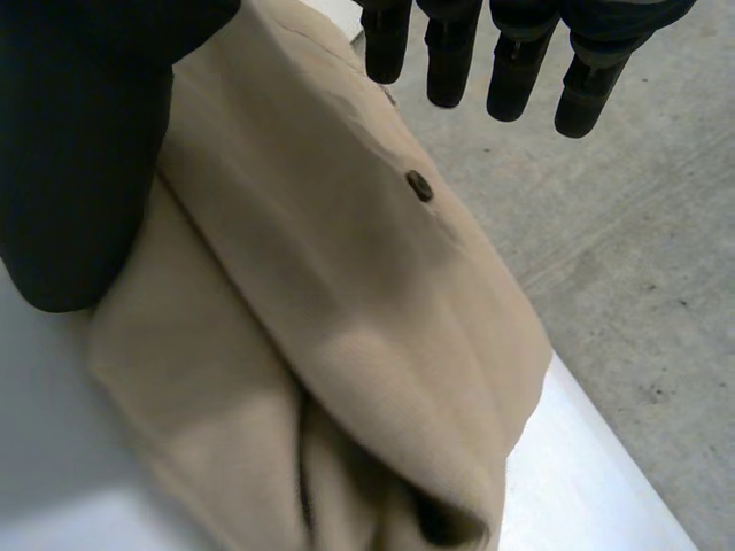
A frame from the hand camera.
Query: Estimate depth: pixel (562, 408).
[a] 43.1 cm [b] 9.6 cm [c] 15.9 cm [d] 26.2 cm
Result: [a]
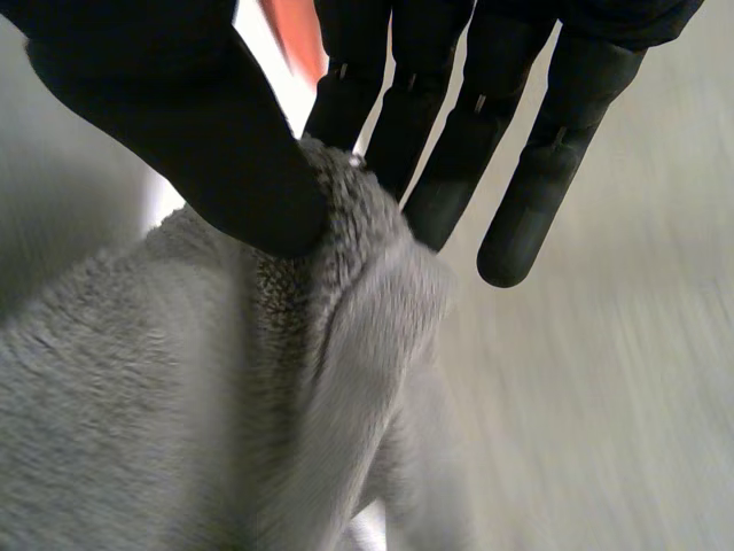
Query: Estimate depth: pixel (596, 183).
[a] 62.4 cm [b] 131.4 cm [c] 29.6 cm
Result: [a]
